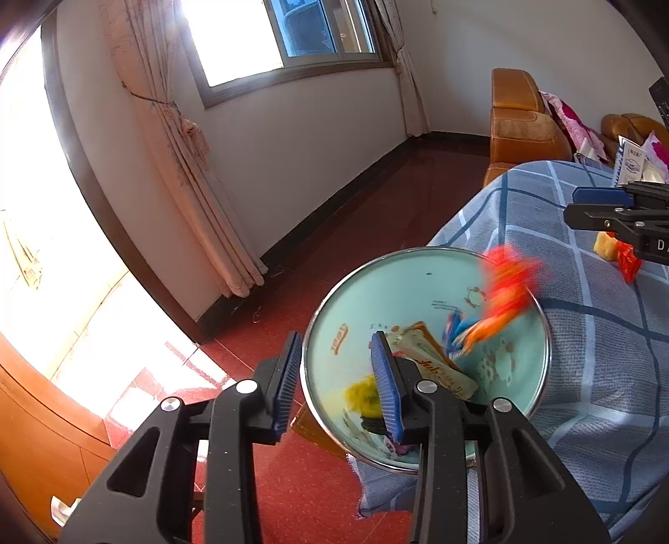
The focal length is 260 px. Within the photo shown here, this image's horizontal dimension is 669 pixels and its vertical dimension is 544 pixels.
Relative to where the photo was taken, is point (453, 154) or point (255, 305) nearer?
point (255, 305)

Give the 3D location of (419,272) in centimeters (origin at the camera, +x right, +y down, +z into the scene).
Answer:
(9.9, -0.3, 29.3)

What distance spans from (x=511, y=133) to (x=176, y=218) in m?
1.453

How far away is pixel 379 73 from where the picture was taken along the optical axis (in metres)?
1.633

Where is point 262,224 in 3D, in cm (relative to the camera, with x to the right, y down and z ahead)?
(-35.9, -25.0, 122.5)

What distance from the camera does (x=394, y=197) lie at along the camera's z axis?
1667mm

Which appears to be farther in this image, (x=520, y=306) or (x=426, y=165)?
(x=426, y=165)

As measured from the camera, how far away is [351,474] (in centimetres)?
58.2

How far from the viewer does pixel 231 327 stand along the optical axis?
44.11 inches

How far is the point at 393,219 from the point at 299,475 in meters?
1.349

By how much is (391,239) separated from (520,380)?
47.21 inches

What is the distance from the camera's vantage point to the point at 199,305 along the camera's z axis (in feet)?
3.342

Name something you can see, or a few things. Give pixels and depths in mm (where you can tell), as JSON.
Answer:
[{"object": "mint basin", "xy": [418, 255], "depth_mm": 281}, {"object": "yellow wrapper", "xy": [363, 396]}]

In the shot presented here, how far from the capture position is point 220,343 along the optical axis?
3.494 feet

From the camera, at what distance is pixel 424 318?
33.7 cm

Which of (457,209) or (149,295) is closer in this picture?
(149,295)

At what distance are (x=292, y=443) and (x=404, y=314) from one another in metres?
0.642

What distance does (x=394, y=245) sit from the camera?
130.6 centimetres
